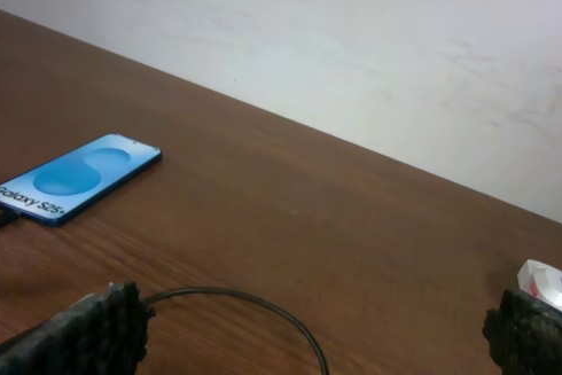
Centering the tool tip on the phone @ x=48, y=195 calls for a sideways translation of 25.1 centimeters left.
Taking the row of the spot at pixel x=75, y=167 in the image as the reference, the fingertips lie below it.
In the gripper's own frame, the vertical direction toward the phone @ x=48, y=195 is down.
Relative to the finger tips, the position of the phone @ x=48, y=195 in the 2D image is higher.
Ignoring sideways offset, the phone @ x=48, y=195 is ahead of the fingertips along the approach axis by 22.1 centimeters.
